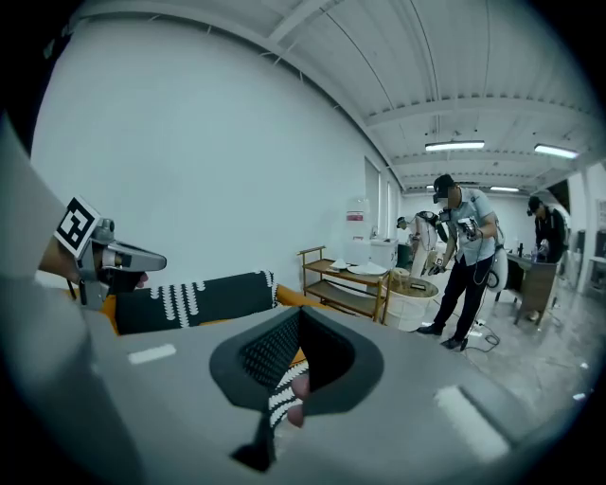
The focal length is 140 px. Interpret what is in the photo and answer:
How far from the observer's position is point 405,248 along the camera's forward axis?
2617 millimetres

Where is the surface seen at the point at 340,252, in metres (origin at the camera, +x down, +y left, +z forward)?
(0.197, -0.464, 1.797)

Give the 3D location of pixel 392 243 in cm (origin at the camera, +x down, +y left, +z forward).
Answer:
(9.9, -127.1, 187.1)

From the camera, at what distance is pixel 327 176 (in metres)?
1.507

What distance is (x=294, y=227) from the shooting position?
122.4cm

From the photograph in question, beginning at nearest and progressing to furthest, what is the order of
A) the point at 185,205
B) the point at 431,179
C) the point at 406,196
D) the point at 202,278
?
the point at 185,205 → the point at 202,278 → the point at 431,179 → the point at 406,196

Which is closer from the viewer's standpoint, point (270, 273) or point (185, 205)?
point (185, 205)

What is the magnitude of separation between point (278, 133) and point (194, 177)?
763 mm

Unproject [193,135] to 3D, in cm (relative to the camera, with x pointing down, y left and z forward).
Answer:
(-60.1, 65.6, 61.5)

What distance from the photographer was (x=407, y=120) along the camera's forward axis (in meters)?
1.550

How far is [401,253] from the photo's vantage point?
8.772 feet

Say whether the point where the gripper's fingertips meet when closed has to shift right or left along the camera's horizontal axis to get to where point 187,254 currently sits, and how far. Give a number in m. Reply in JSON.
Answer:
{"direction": "left", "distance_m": 0.652}

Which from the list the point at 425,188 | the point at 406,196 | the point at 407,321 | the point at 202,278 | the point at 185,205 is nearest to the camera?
the point at 185,205

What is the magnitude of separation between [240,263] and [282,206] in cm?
54.0

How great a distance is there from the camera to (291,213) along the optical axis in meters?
1.191

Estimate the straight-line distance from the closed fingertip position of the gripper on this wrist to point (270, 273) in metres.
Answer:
0.967

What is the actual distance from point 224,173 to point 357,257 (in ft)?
4.494

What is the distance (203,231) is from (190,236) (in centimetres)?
7.6

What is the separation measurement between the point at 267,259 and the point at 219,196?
1.812 feet

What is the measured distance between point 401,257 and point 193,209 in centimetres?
340.2

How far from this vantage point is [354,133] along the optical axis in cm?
199.6

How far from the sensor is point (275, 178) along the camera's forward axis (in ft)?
3.457

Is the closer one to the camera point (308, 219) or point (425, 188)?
point (308, 219)

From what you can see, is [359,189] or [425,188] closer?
[359,189]

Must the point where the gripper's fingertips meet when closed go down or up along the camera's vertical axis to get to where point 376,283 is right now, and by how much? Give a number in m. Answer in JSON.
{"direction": "down", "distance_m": 0.217}

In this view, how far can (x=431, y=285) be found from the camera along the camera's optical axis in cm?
106.6

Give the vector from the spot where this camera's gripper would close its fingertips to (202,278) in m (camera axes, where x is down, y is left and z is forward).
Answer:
(0.197, 0.602, 0.625)
